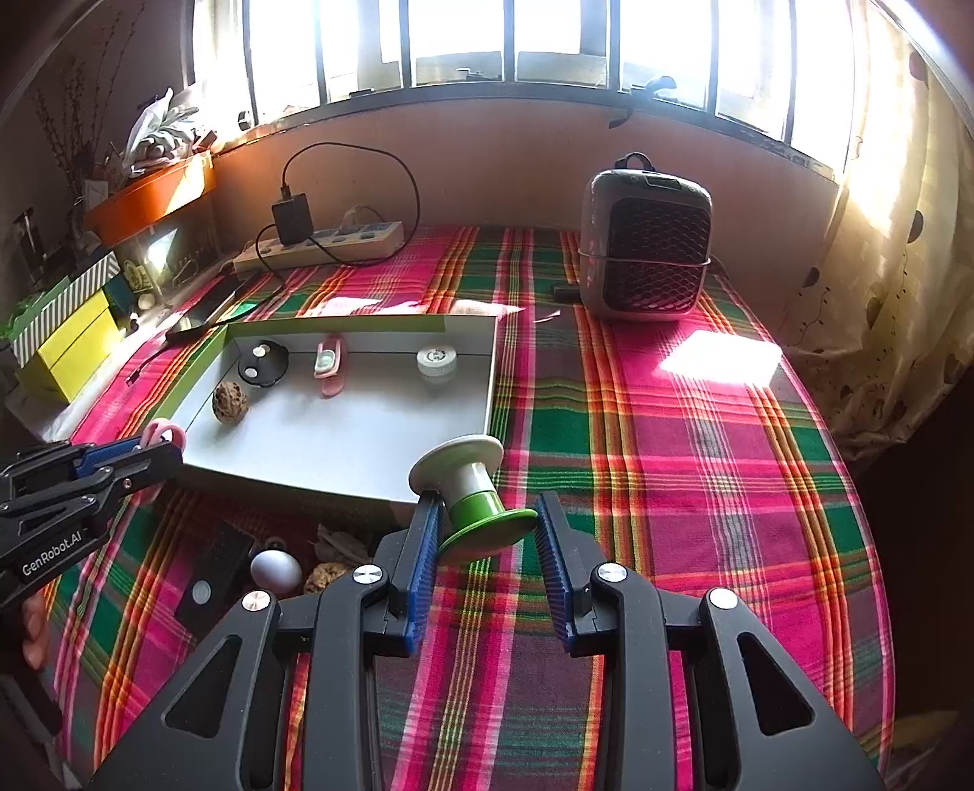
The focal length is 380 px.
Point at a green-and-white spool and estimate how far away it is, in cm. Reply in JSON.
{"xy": [458, 468], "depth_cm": 11.7}
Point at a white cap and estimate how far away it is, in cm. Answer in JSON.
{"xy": [437, 361], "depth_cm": 24.4}
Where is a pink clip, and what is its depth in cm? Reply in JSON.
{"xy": [329, 369], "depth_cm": 24.0}
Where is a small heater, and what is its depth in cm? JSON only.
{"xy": [644, 254], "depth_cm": 26.0}
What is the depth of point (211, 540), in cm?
15.0
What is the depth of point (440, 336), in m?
0.27
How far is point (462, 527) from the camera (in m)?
0.10
